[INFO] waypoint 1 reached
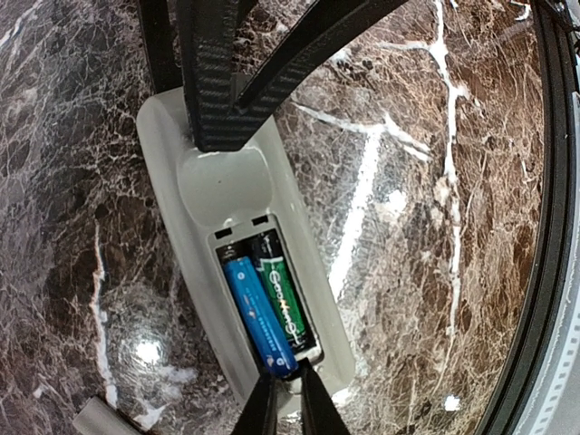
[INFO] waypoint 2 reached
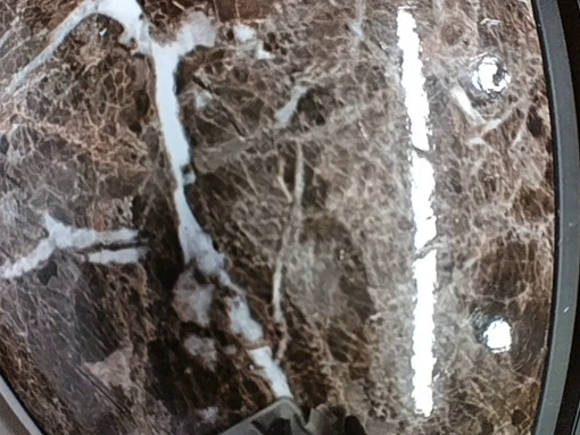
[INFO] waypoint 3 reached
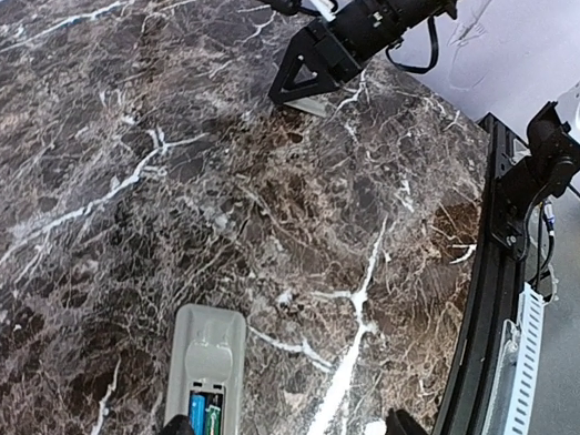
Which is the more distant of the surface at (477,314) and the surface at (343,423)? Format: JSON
{"estimate": "surface at (477,314)"}
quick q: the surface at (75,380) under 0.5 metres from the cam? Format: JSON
{"estimate": true}
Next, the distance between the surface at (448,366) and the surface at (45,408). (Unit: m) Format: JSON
{"estimate_m": 0.327}
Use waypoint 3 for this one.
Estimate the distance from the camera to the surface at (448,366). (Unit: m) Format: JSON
{"estimate_m": 0.310}
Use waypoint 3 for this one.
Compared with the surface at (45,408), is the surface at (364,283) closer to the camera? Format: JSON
{"estimate": false}
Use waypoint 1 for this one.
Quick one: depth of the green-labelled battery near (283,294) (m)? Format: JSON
{"estimate_m": 0.103}
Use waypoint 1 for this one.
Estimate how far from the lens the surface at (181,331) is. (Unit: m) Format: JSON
{"estimate_m": 0.115}
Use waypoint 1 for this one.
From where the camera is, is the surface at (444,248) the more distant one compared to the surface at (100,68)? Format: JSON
{"estimate": true}
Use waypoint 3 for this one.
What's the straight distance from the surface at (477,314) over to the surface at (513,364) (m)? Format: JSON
{"estimate_m": 0.070}
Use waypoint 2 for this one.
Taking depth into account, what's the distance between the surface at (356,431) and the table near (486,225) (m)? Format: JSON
{"estimate_m": 0.061}
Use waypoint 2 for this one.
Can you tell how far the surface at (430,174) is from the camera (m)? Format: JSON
{"estimate_m": 0.089}
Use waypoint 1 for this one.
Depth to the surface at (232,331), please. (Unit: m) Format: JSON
{"estimate_m": 0.099}
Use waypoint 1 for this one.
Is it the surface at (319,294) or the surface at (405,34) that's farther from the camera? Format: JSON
{"estimate": "surface at (405,34)"}
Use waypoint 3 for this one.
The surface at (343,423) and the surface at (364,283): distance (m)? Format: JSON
{"estimate_m": 0.122}
